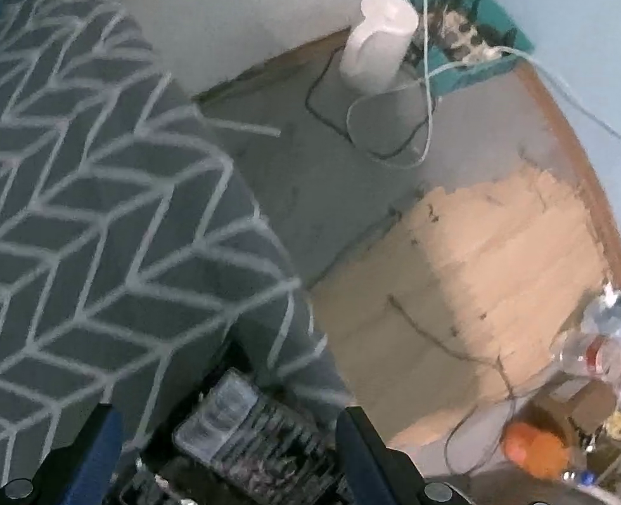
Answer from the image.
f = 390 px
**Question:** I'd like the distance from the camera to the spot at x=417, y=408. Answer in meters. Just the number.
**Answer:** 0.821

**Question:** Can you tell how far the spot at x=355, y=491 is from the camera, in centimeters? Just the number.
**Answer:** 8.8

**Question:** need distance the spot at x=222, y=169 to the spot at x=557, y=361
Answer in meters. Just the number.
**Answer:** 1.049

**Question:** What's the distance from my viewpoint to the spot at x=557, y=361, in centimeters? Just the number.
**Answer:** 86.5

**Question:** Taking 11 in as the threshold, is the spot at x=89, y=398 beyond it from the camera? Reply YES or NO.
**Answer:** NO

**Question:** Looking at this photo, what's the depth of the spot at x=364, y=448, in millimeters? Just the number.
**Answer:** 88

